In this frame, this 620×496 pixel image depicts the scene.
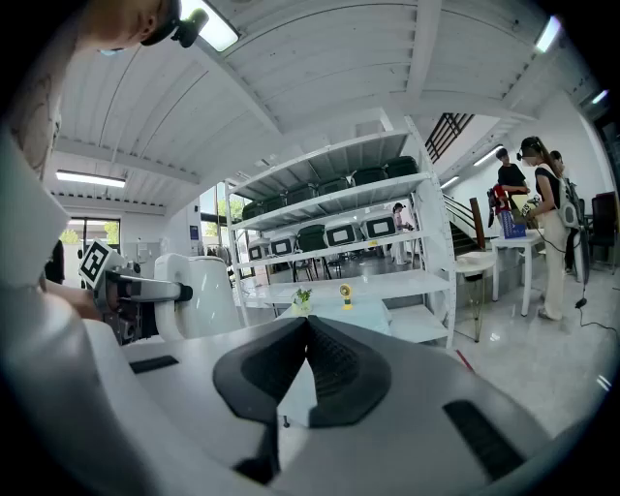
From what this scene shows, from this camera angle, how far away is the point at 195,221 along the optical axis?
4.134 meters

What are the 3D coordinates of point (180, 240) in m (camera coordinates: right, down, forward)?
(-3.913, -0.144, 3.563)

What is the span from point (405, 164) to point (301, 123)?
1.575 meters

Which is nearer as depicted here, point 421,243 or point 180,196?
point 421,243

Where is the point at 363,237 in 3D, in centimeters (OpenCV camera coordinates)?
(48.4, -7.0, 128.6)

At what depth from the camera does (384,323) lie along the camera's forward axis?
630 millimetres

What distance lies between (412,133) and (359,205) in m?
0.912

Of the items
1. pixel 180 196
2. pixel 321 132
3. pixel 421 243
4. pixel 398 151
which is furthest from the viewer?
pixel 180 196

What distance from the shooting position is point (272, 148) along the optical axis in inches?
83.82

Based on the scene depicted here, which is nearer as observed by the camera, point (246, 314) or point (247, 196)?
point (246, 314)

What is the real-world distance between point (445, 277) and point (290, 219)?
1.717 m

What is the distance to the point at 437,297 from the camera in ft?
4.112

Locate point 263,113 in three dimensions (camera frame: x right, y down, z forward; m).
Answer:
(-0.582, -1.646, 1.417)

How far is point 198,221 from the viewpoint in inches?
166.66

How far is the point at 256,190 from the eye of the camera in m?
1.739

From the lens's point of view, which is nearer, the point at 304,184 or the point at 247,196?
the point at 304,184

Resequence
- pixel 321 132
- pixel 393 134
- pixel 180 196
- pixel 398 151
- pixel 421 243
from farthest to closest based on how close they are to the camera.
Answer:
pixel 180 196 → pixel 321 132 → pixel 421 243 → pixel 398 151 → pixel 393 134

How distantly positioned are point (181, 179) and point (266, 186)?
2.050 metres

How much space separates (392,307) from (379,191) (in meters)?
1.367

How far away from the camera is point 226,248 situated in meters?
4.924

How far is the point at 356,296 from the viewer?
3.478 ft

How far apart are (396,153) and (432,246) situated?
1.084 metres

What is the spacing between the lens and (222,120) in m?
1.456
